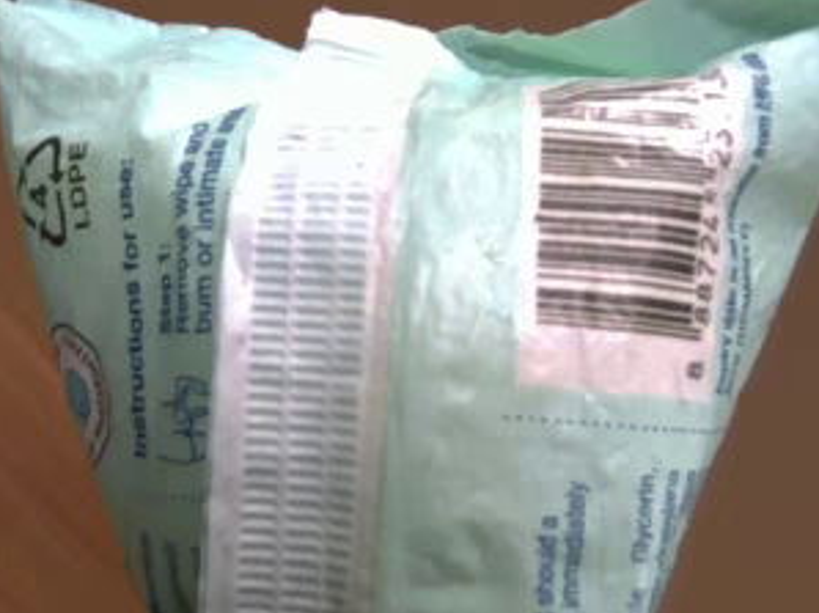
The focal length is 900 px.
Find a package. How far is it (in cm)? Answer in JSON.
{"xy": [416, 248], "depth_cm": 6.3}
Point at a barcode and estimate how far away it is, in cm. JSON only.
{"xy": [636, 136], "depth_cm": 6.5}
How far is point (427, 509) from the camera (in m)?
0.062
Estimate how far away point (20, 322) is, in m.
0.655
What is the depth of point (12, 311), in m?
0.653
